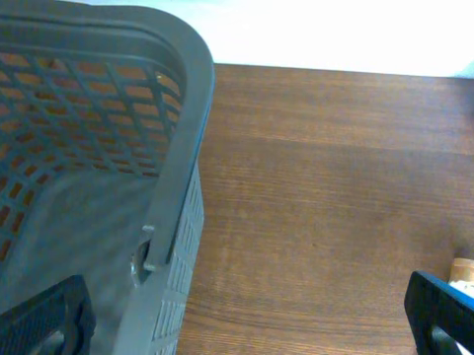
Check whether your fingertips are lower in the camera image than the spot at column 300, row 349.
no
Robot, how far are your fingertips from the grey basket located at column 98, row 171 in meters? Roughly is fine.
0.44
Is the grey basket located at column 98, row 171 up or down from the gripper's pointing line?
down
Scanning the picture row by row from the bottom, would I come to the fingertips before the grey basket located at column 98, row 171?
yes
